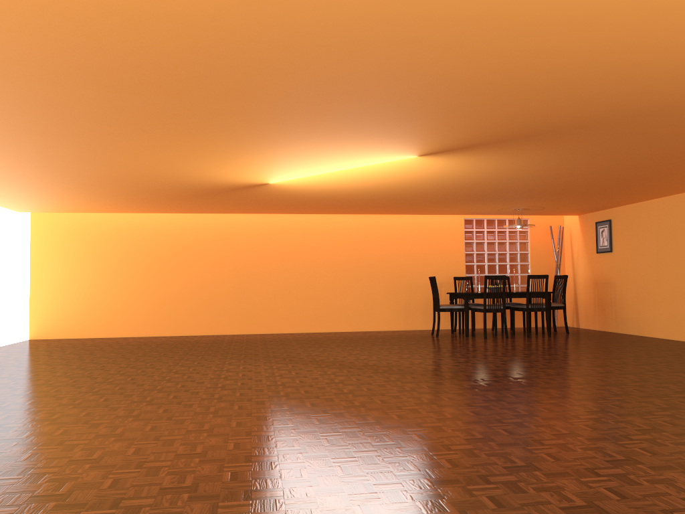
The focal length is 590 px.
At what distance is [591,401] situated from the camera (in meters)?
3.49

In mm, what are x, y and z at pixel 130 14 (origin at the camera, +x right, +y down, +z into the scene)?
(-788, -900, 2202)

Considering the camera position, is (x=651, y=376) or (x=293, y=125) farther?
(x=651, y=376)

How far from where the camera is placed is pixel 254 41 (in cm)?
246

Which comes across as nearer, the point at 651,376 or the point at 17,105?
the point at 17,105

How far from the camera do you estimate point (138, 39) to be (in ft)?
7.96

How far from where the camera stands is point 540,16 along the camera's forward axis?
2.26 m

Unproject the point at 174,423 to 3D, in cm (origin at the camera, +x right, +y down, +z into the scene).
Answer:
(-86, 86, 305)

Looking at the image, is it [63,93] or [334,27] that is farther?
[63,93]

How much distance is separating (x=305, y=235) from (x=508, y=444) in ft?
21.3

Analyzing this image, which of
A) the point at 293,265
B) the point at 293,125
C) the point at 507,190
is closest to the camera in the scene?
the point at 293,125

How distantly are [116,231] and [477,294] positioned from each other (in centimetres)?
511

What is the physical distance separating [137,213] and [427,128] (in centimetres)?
581

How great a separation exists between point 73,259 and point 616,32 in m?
7.74

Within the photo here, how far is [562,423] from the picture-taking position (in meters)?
2.95

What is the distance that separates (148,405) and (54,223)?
5.77m

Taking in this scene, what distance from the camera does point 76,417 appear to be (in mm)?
3216

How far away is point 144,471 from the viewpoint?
7.43 ft

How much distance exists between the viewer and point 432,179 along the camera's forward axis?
574 centimetres

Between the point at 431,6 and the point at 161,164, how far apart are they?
3.28m

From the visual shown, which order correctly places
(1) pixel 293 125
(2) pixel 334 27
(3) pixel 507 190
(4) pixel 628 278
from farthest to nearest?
(4) pixel 628 278, (3) pixel 507 190, (1) pixel 293 125, (2) pixel 334 27

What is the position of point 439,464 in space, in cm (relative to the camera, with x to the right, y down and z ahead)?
(38, 81, 231)

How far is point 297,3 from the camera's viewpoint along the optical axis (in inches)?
83.8
